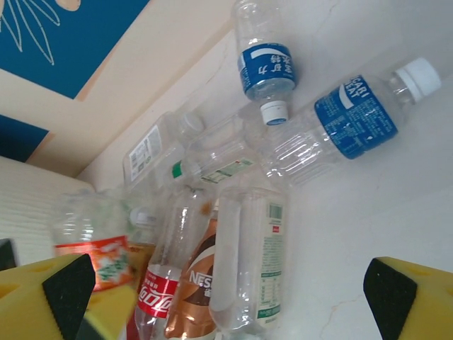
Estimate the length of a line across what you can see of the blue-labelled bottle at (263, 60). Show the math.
True size ≈ 6.3 cm
Endpoints: (239, 66), (290, 54)
Size in the image = √((290 - 239)² + (66 - 54)²) = 52 px
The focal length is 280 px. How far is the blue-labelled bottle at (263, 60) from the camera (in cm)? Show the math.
Distance = focal length · true size / size in the image = 280 · 6.3 / 52 = 33.9 cm
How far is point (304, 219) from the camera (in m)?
0.29
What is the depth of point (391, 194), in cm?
24.3
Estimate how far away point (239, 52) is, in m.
0.34
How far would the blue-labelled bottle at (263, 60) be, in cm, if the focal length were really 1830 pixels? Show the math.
Distance = focal length · true size / size in the image = 1830 · 6.3 / 52 = 221.7 cm
